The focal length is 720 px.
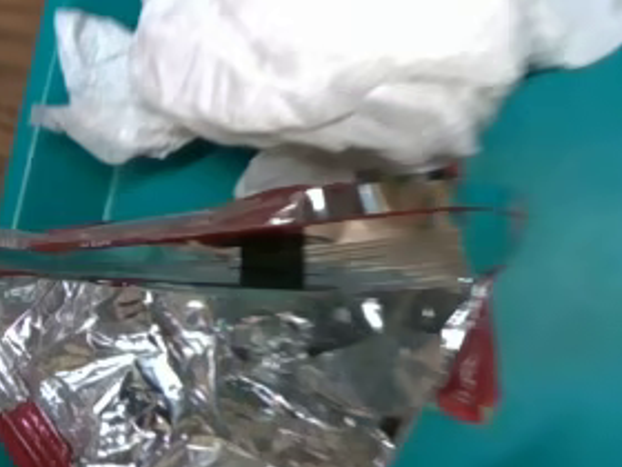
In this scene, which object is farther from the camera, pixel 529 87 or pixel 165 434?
pixel 529 87

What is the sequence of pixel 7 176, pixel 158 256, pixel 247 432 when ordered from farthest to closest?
pixel 7 176, pixel 247 432, pixel 158 256

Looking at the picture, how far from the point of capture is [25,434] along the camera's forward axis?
0.486 feet

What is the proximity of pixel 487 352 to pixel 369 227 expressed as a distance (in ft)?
0.170

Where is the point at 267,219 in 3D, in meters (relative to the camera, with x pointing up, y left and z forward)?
(0.002, 0.006, 0.115)

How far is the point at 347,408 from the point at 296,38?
2.68 inches

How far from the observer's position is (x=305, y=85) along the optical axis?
0.437 ft

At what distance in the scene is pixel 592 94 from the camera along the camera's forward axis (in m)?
0.164

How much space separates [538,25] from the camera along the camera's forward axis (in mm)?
160

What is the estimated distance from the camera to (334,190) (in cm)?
11.9

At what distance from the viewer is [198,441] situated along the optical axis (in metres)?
0.140

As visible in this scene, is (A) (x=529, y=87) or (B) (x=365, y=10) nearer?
(B) (x=365, y=10)

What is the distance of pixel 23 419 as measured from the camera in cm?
14.8

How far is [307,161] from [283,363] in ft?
0.129

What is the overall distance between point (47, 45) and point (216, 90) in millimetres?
46

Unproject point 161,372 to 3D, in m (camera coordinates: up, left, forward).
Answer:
(-0.026, 0.028, 0.141)

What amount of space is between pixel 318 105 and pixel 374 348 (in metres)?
0.045

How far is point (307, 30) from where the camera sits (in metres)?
0.132

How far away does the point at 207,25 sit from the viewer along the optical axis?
0.470ft

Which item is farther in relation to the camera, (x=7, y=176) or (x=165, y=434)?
(x=7, y=176)

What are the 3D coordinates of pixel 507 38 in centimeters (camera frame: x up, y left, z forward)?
(3.6, -3.6, 13.1)

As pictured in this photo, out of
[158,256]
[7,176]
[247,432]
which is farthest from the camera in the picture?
[7,176]
